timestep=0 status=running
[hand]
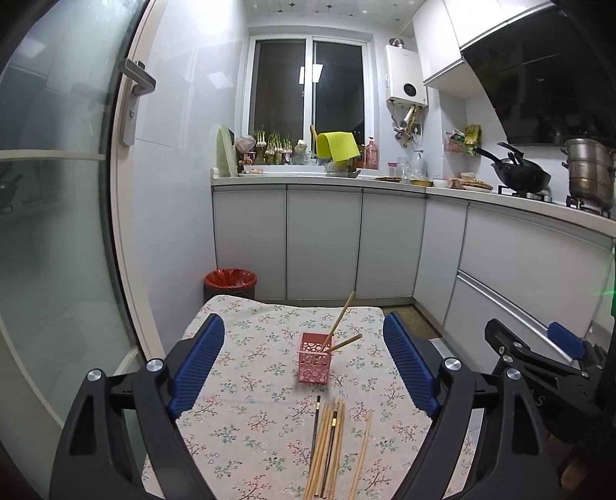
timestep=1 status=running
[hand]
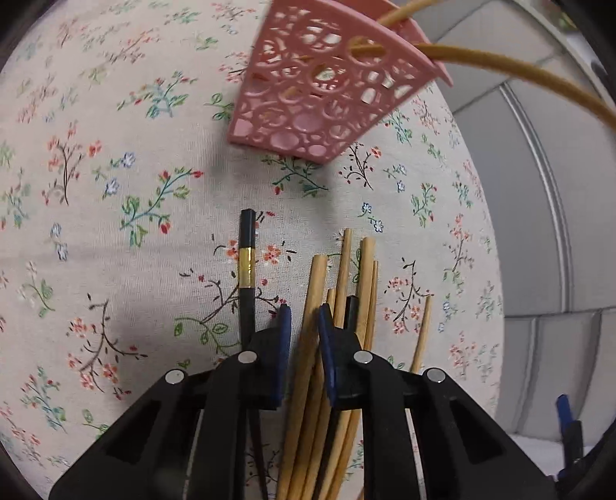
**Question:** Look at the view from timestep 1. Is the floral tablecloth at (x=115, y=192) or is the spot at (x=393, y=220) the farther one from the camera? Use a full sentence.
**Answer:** From the camera's viewpoint, the farther of the floral tablecloth at (x=115, y=192) and the spot at (x=393, y=220) is the spot at (x=393, y=220).

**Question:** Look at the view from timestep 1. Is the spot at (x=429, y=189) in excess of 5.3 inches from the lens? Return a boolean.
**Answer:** true

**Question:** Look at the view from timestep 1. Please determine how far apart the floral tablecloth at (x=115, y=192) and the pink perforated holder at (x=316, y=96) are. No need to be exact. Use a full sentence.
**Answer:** From the floral tablecloth at (x=115, y=192) to the pink perforated holder at (x=316, y=96) it is 4 inches.

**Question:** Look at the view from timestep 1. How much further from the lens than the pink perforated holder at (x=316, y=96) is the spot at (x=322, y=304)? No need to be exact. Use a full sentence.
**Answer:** Along the depth axis, the spot at (x=322, y=304) lies beyond the pink perforated holder at (x=316, y=96) by 2 inches.

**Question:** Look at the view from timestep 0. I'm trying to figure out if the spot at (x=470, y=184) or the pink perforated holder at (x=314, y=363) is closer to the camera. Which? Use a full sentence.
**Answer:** Between the spot at (x=470, y=184) and the pink perforated holder at (x=314, y=363), the one closer to the camera is the pink perforated holder at (x=314, y=363).

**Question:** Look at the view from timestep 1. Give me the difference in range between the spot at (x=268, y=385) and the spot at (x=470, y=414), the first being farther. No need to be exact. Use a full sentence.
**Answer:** Along the optical axis, the spot at (x=268, y=385) is offset behind the spot at (x=470, y=414) by 1 inch.

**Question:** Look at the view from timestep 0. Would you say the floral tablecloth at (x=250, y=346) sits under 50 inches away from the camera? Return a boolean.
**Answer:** true

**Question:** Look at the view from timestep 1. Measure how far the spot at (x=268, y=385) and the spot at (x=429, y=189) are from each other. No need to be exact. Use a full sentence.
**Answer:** The distance separating the spot at (x=268, y=385) and the spot at (x=429, y=189) is roughly 8 inches.

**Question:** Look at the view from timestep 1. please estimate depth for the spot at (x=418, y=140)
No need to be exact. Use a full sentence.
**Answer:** The spot at (x=418, y=140) sits 8 inches from the camera.

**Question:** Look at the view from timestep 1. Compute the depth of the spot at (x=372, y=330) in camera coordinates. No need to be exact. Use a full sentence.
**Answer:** The distance from the camera to the spot at (x=372, y=330) comes out to 5 inches.

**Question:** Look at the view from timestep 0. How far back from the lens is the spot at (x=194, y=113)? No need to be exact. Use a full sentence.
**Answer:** Along the camera's viewing axis, the spot at (x=194, y=113) is 32 inches out.

